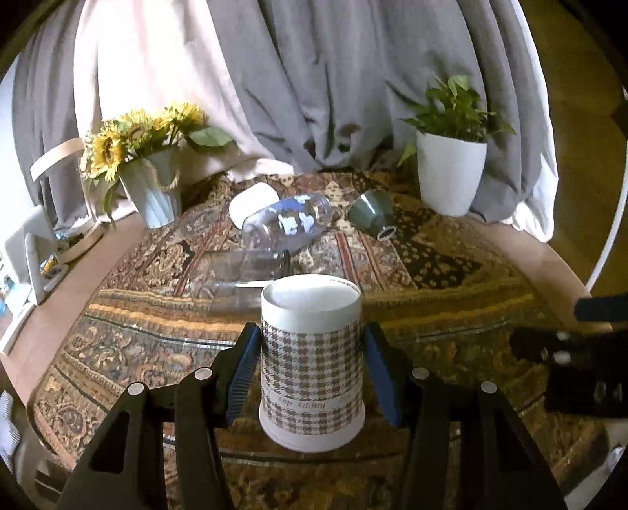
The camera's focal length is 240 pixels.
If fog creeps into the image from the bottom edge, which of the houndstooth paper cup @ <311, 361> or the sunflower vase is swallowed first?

the houndstooth paper cup

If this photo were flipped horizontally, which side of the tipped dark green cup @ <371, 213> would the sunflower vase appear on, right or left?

right

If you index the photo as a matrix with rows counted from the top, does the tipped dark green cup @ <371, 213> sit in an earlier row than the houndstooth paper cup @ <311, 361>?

yes

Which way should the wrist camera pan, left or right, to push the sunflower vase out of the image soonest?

right

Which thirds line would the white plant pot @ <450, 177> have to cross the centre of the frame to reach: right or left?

left

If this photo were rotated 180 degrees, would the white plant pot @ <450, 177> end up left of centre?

yes

